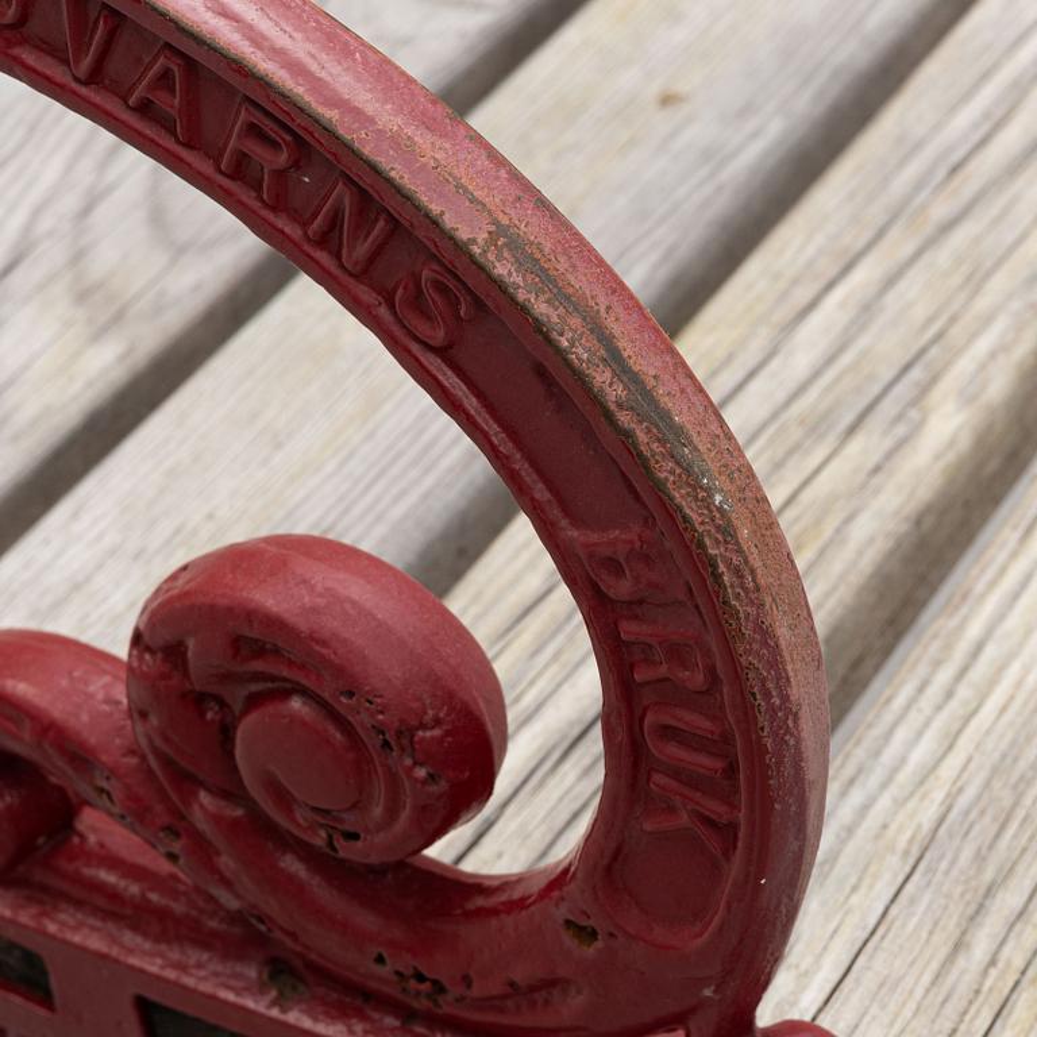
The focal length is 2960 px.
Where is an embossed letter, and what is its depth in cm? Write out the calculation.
Pixel: (629, 566)
Edges: (579, 539), (681, 592)
Apparent size = √((681 - 579)² + (592 - 539)²) = 115 px
True size ≈ 2.0 cm
Distance = focal length · true size / apparent size = 2960 · 2.0 / 115 = 51.5 cm
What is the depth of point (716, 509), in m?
0.51
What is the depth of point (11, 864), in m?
0.64
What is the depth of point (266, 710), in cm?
56.4
